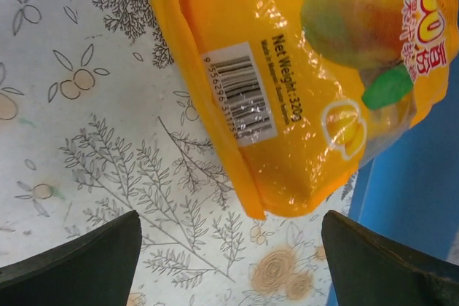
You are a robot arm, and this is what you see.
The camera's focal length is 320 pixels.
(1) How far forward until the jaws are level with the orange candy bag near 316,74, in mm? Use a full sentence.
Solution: Depth-wise, along the approach, the orange candy bag near 316,74 lies in front of the fingers by 37 millimeters.
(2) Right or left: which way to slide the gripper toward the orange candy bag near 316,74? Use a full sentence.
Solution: Relative to my fingers, the orange candy bag near 316,74 is on my right.
